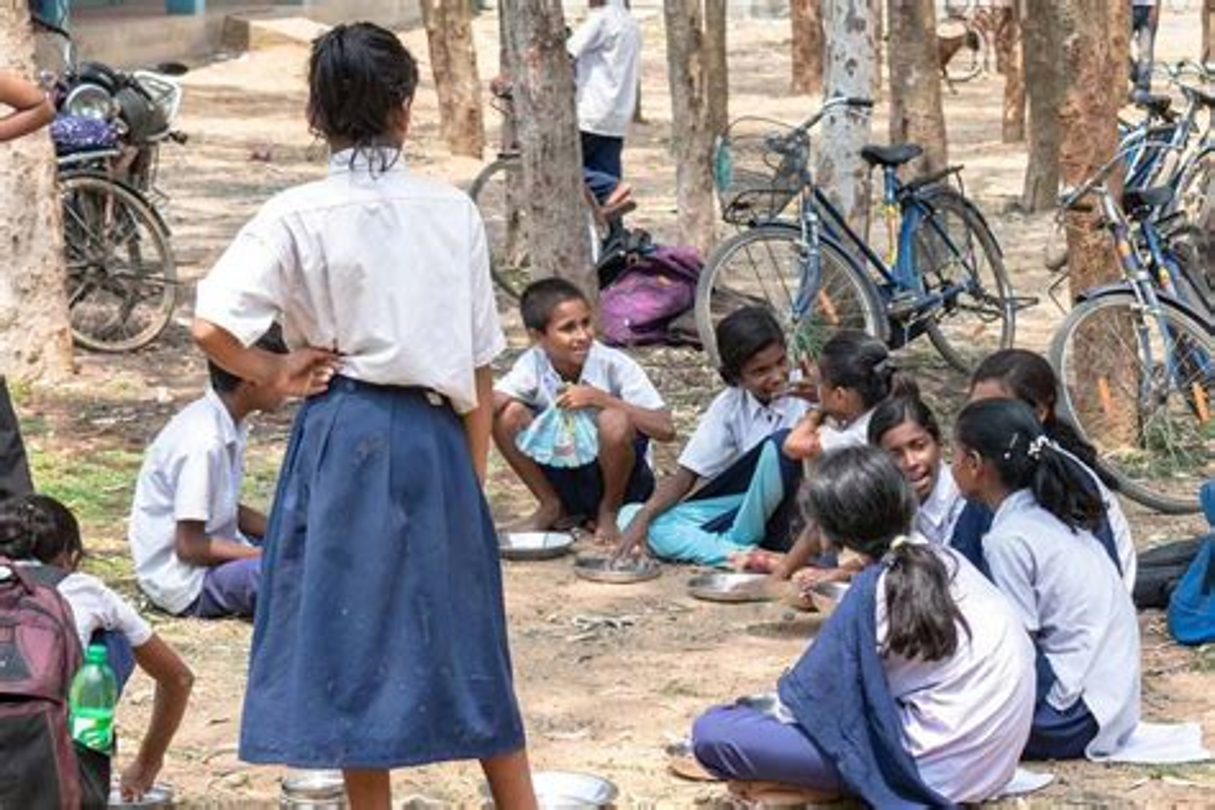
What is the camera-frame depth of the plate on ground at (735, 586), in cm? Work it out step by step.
Edge pixels: (686, 585), (772, 589)
Physical span across the line of sight ≈ 24.2 cm
Span in pixels = √((772 − 686)² + (589 − 585)²) = 86 px
Focal length ≈ 3990 px
Depth = focal length × physical span ÷ span in pixels = 3990 × 24.2 ÷ 86 = 1122.8 cm
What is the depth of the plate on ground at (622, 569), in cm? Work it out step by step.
Edge pixels: (574, 569), (660, 569)
Physical span across the line of sight ≈ 25.0 cm
Span in pixels = 660 − 574 = 86 px
Depth = focal length × physical span ÷ span in pixels = 3990 × 25.0 ÷ 86 = 1159.9 cm
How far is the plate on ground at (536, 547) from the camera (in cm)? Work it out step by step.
Edge pixels: (499, 545), (573, 545)
Physical span across the line of sight ≈ 22.5 cm
Span in pixels = 573 − 499 = 74 px
Depth = focal length × physical span ÷ span in pixels = 3990 × 22.5 ÷ 74 = 1213.2 cm
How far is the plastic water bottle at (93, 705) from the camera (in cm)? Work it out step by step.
Edge pixels: (98, 642), (88, 750)
Physical span across the line of sight ≈ 20.4 cm
Span in pixels = √((98 − 88)² + (750 − 642)²) = 108 px
Depth = focal length × physical span ÷ span in pixels = 3990 × 20.4 ÷ 108 = 753.7 cm
